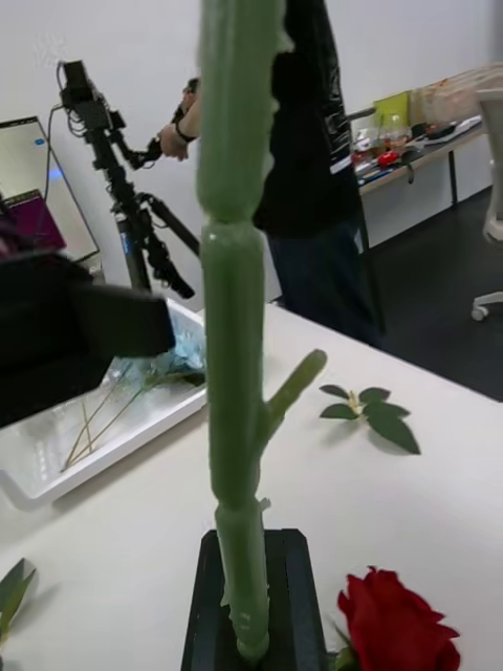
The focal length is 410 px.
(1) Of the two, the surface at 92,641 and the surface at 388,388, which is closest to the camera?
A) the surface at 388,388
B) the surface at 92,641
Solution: B
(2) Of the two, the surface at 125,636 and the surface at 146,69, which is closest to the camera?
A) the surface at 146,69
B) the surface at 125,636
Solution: B
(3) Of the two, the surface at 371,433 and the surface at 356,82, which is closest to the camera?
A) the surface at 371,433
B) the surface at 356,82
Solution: A
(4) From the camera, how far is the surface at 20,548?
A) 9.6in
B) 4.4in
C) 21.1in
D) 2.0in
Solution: C
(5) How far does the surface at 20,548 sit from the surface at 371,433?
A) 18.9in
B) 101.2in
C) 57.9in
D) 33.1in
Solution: A
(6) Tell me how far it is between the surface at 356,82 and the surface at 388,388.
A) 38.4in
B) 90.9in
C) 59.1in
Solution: B
